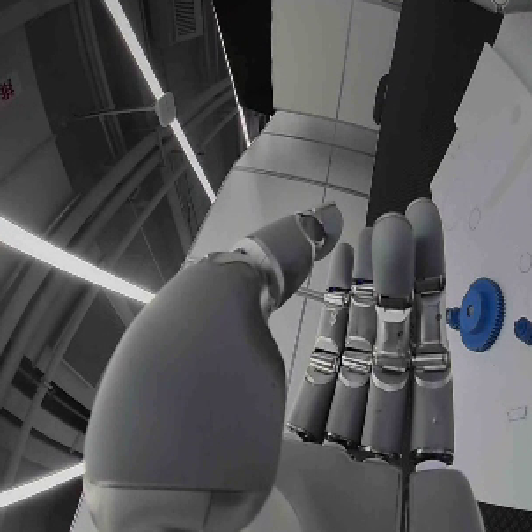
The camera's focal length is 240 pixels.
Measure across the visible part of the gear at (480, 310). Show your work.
Actual span: about 5.6 cm
Edges: (480, 279), (480, 351)
Span in the image = 351 - 279 = 72 px
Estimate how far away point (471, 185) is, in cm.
22.1
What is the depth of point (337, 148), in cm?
207.2
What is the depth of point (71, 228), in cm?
141.3
